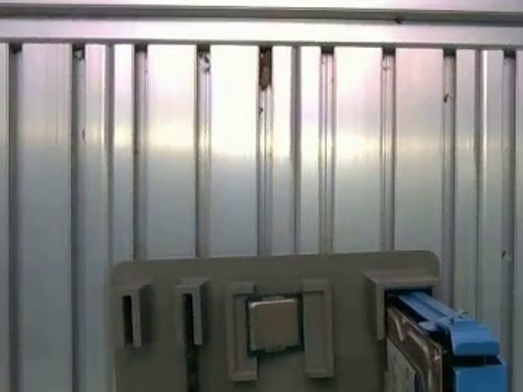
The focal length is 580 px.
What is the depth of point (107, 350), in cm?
36.7
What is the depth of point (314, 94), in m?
0.370
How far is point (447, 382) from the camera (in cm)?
21.7
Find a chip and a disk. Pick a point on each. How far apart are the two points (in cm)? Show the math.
Chip: at (275, 326), depth ≈ 35.3 cm
Disk: at (413, 375), depth ≈ 26.0 cm
Gap in the image plane ≈ 6.9 cm
Depth gap = 35.3 − 26.0 = 9.3 cm
Straight-line distance = √(gap in the image plane² + depth gap²) = √(6.9² + 9.3²) = 11.6 cm
